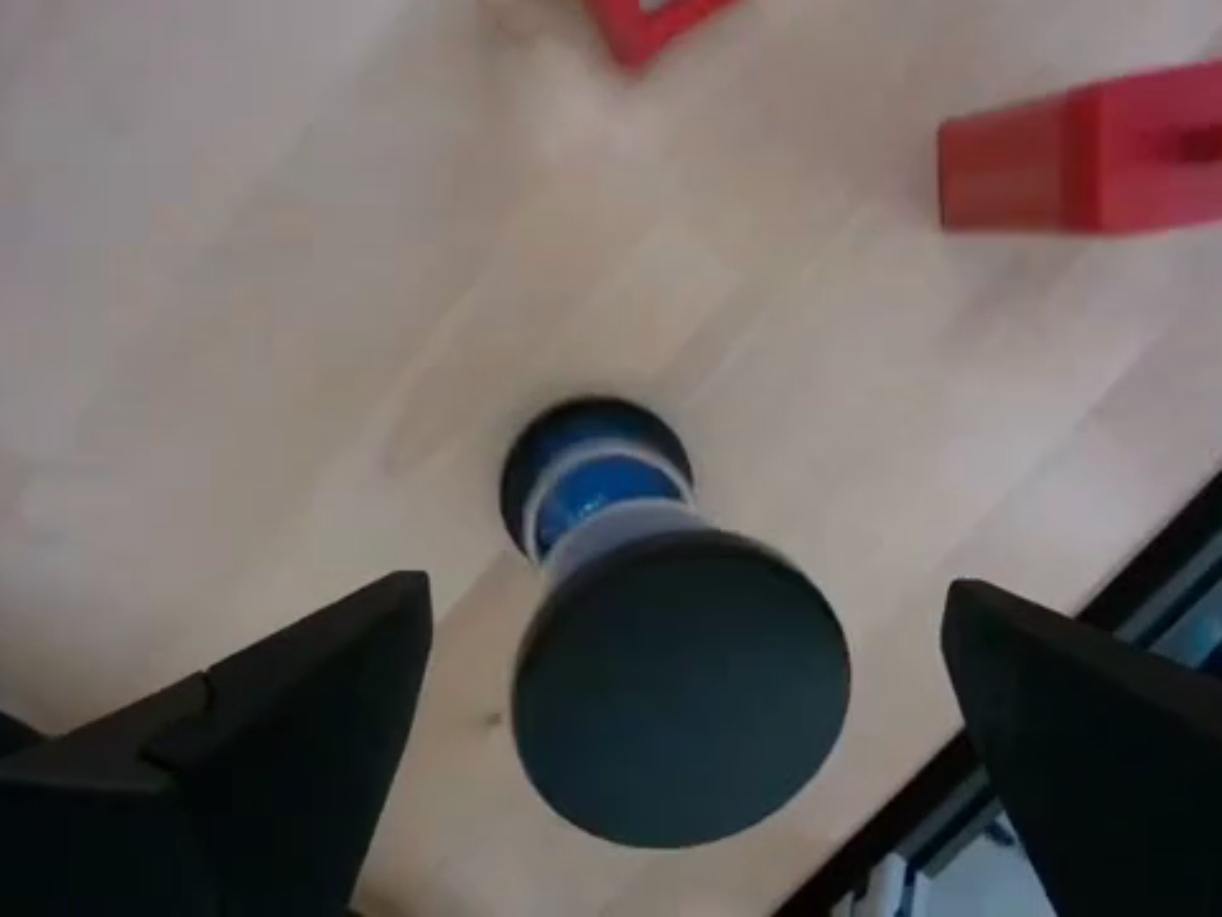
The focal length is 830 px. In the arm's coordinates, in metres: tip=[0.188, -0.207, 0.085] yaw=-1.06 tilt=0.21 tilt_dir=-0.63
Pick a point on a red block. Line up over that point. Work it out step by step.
Red block: at (1190, 143)
Going straight down, the gripper lands at: (597, 481)
Offset right in the image ≈ 0.100 m
Offset up in the image ≈ 0.064 m
Image right, in the arm's axes = (cos(yaw), sin(yaw)) = (cos(-1.06), sin(-1.06)) = (0.489, -0.872)
Image up, in the arm's axes = (-sin(yaw), cos(yaw)) = (0.872, 0.489)
Move = offset right * image right + offset up * image up = 0.100 * (0.489, -0.872) + 0.064 * (0.872, 0.489) = (0.105, -0.056) m
New position = tip + move = (0.188, -0.207) + (0.105, -0.056) = (0.293, -0.263) m
Length of the move = sqrt(0.105^2 + (-0.056)^2) = 0.119 m
Already lined up (within 0.02 m)? 0.119 >= 0.02, so no
